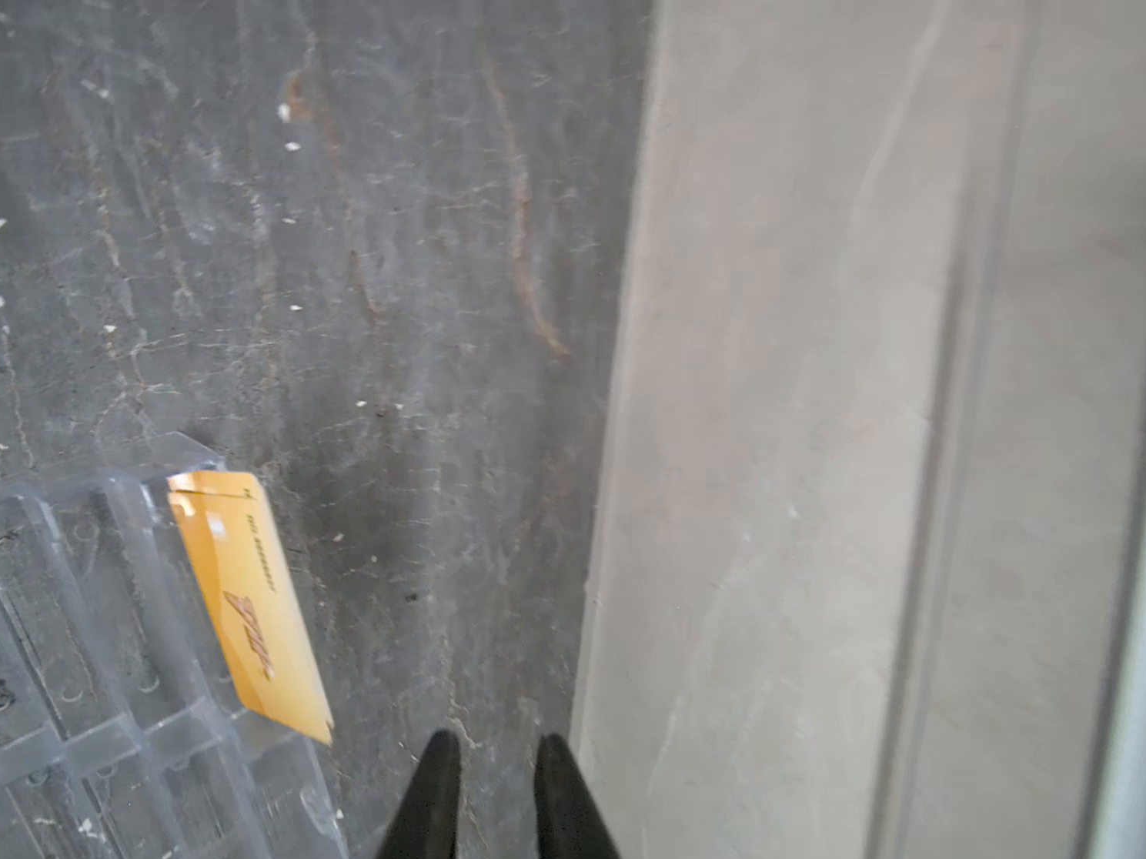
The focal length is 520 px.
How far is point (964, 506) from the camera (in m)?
0.279
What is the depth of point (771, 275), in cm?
36.0
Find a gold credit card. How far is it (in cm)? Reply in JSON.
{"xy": [218, 502], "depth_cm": 16.0}
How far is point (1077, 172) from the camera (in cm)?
25.4
